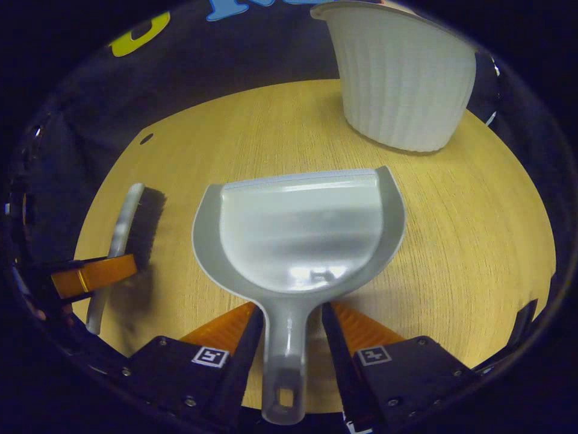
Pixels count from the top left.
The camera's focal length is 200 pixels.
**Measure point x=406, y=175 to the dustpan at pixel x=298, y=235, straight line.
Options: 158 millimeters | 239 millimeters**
158 millimeters

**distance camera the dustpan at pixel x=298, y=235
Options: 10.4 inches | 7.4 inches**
7.4 inches

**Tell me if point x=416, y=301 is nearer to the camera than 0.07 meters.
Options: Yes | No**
No

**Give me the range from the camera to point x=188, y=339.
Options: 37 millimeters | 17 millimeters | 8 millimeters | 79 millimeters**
79 millimeters

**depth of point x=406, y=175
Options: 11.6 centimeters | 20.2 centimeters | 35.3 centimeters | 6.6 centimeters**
20.2 centimeters

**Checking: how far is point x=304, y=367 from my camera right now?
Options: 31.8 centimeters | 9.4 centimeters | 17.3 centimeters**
9.4 centimeters

